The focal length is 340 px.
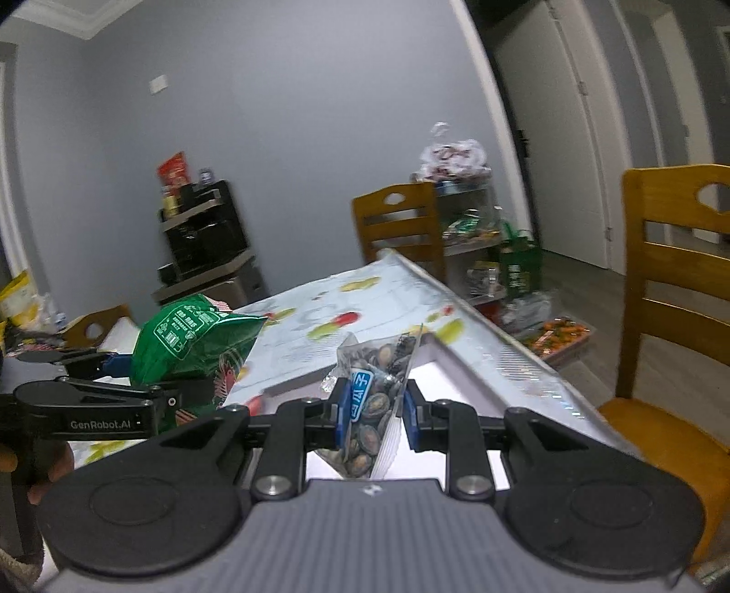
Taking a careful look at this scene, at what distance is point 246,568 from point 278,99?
1.70 metres

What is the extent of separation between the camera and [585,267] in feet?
7.24

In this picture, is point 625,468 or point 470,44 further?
point 470,44

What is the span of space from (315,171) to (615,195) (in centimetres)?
191.4

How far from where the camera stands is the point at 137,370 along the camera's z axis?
0.646 feet

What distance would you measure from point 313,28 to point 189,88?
685 mm

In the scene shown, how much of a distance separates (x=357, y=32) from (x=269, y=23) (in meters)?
0.45

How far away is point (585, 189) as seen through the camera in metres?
1.99

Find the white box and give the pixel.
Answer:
(460, 392)

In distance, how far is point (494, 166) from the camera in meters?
1.52

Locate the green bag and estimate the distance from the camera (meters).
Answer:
(191, 337), 0.195 meters

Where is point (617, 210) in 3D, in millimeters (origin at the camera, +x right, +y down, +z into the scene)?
(1659, -637, 1796)

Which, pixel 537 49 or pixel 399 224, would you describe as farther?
pixel 537 49

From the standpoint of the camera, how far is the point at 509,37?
1.87m

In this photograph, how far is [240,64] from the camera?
1.26 m

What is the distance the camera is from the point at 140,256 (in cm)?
151.4

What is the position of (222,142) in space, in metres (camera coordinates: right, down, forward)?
(-0.722, -0.779, 1.385)

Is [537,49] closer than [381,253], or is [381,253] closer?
[381,253]

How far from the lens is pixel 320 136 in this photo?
1.42 metres
